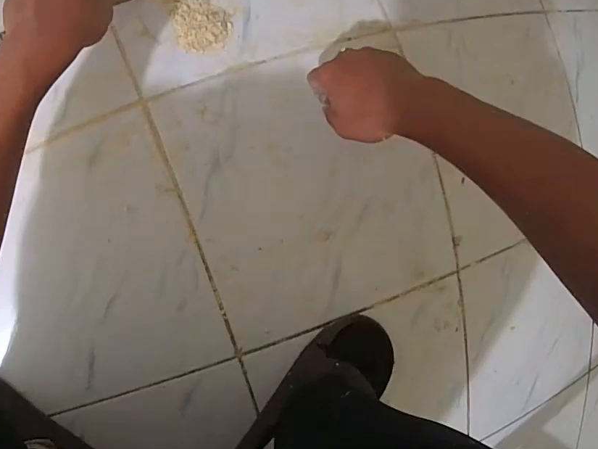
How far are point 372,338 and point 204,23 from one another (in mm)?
389

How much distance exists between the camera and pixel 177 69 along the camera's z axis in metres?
0.427

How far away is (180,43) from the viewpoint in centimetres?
42.3

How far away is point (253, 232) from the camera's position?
18.56 inches

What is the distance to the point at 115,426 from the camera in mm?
454

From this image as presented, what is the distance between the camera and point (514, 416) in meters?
0.624

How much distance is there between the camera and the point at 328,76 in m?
0.358

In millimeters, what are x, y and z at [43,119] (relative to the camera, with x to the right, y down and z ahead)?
(-252, -116, 394)

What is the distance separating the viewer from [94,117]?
410 millimetres

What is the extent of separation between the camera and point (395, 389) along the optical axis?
1.783 ft

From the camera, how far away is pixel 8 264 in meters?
0.398

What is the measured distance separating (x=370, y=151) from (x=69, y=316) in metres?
0.382

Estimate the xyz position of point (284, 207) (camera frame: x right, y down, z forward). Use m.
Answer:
(-0.016, -0.018, 0.476)

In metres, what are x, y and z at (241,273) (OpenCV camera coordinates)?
(-0.062, 0.053, 0.475)
